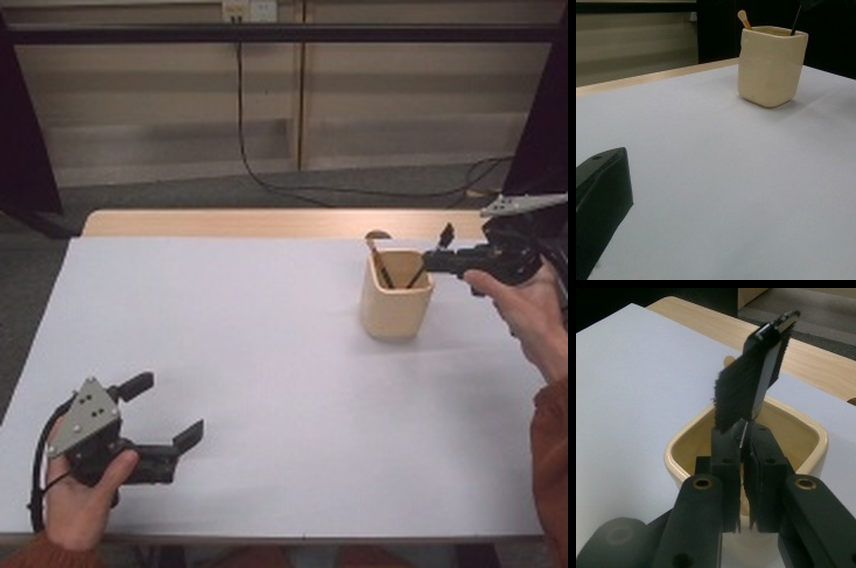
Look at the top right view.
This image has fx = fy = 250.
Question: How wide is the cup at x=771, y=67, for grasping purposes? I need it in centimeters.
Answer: 9.9

